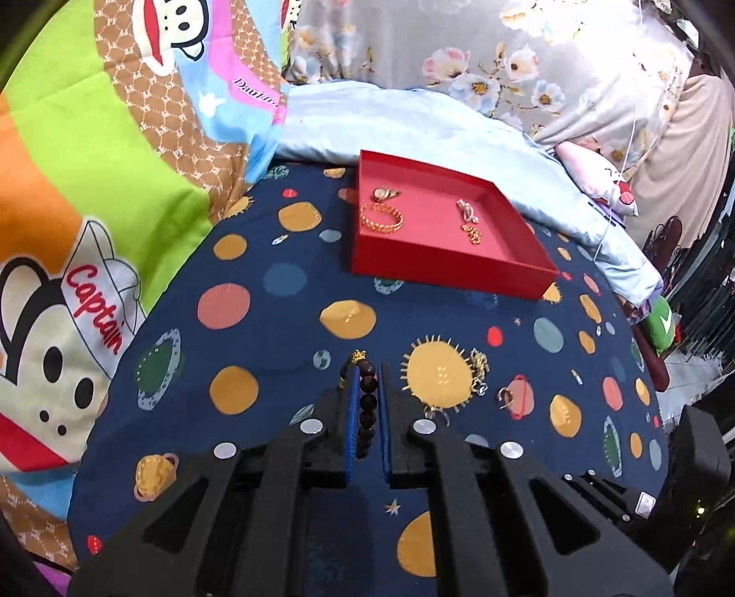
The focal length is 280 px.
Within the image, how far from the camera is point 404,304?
267 mm

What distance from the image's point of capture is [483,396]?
21.7cm

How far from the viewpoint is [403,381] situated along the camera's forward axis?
214 mm

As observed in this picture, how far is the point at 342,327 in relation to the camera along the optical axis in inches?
9.22

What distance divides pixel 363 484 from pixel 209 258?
0.246 metres

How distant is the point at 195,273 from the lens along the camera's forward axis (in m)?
0.236

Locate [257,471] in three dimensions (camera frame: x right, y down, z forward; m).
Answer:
(-0.031, 0.048, 0.064)

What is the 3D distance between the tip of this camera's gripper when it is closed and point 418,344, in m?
0.118

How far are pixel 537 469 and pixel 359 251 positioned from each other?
0.226 metres

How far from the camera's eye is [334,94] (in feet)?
2.472

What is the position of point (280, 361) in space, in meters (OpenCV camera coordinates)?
(-0.065, 0.047, 0.201)

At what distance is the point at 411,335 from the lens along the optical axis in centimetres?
24.4

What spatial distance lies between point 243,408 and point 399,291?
177mm

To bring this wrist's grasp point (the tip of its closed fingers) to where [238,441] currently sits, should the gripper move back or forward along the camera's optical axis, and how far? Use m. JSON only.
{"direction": "forward", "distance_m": 0.024}

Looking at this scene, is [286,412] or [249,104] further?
[249,104]

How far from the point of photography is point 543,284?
29.2 cm

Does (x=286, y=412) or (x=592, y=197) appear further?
(x=592, y=197)

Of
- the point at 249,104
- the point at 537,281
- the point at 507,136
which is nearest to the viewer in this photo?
the point at 537,281

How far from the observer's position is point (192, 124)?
0.893ft

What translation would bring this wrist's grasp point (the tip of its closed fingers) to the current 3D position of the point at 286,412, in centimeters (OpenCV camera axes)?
(-5.5, 4.4, 4.7)

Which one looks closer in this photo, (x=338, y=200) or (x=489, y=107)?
(x=338, y=200)

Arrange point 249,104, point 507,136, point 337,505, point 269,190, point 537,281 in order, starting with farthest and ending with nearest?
point 507,136 > point 249,104 > point 269,190 > point 537,281 > point 337,505

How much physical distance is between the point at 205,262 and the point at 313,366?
155mm

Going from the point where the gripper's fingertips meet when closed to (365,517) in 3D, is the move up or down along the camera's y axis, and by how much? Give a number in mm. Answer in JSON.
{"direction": "down", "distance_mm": 104}

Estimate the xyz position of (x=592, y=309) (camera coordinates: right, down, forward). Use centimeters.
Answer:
(35.9, 1.7, 34.6)

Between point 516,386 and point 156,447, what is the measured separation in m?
0.299

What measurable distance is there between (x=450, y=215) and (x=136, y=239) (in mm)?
405
